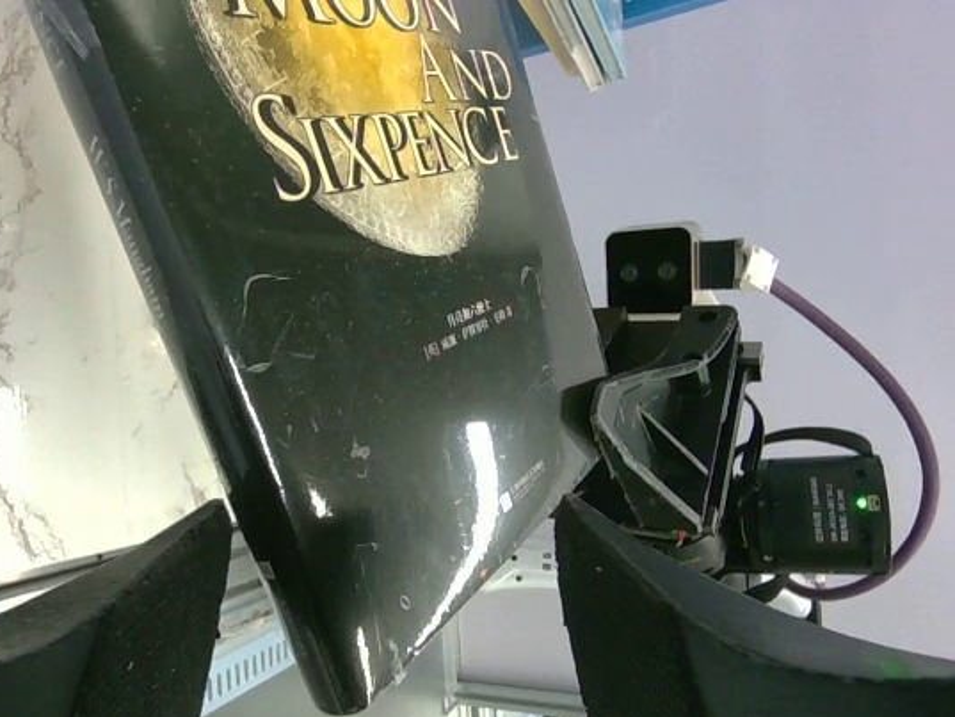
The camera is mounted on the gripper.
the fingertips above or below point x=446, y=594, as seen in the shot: above
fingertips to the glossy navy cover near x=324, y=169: 3 inches
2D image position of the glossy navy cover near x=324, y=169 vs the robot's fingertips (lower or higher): higher
